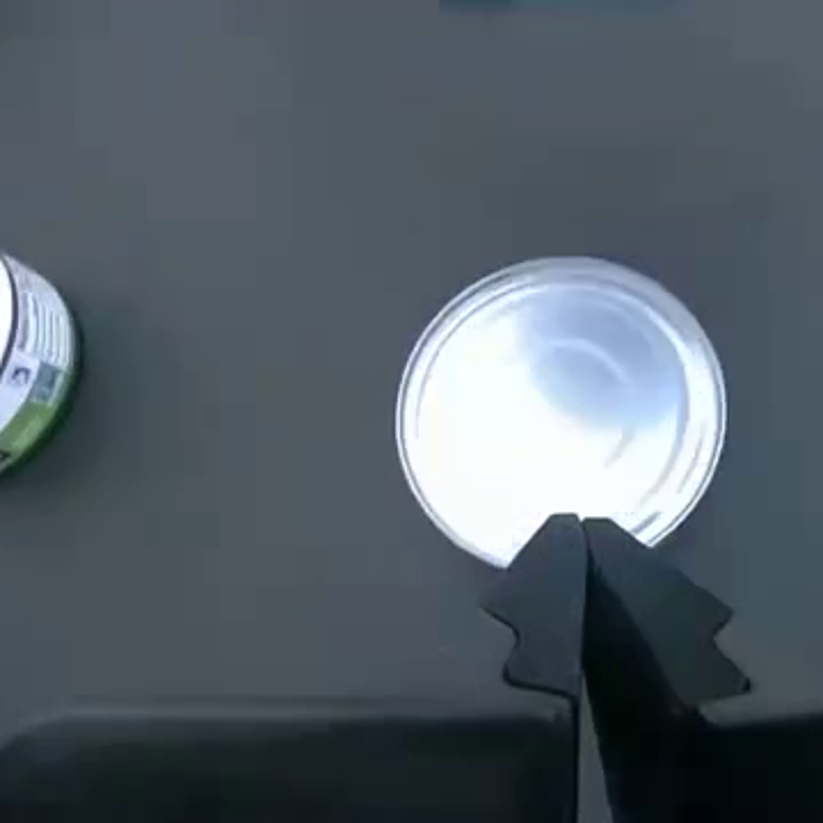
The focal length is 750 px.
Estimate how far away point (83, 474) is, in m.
0.25
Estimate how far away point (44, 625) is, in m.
0.24
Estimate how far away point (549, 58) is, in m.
0.27
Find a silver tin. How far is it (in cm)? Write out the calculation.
Location: (561, 408)
Opposite edges: (399, 429), (722, 384)
Span in the image = √((722 - 399)² + (429 - 384)²) = 326 px
Real span ≈ 8.6 cm
Depth = focal length · real span / span in the image = 750 · 8.6 / 326 = 19.8 cm
